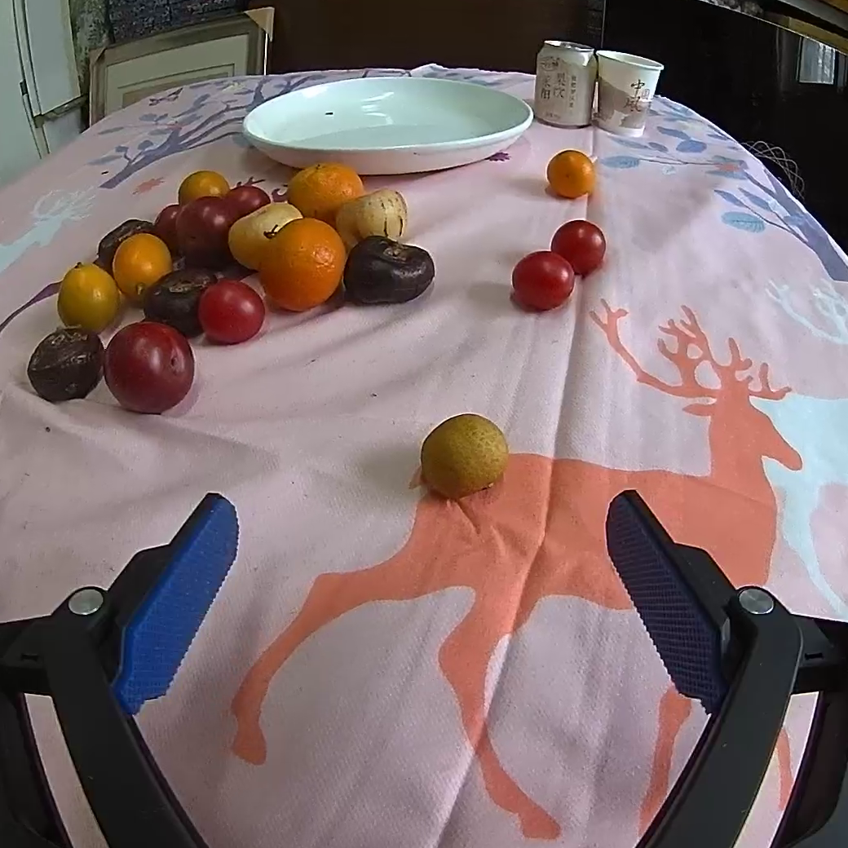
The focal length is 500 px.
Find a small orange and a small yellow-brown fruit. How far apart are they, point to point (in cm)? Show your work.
Small orange: pixel (571, 172), depth ≈ 33.0 cm
Small yellow-brown fruit: pixel (465, 455), depth ≈ 15.8 cm
Gap in the image plane ≈ 18.8 cm
Depth gap = 33.0 - 15.8 = 17.2 cm
Straight-line distance = sqrt(gap in the image plane^2 + depth gap^2) = sqrt(18.8^2 + 17.2^2) = 25.5 cm
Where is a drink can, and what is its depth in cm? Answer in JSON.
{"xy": [563, 81], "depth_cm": 44.5}
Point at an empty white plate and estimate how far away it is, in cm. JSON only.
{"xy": [387, 124], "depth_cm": 46.4}
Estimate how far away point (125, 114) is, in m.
0.59
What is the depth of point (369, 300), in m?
0.24
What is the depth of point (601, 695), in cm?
11.3
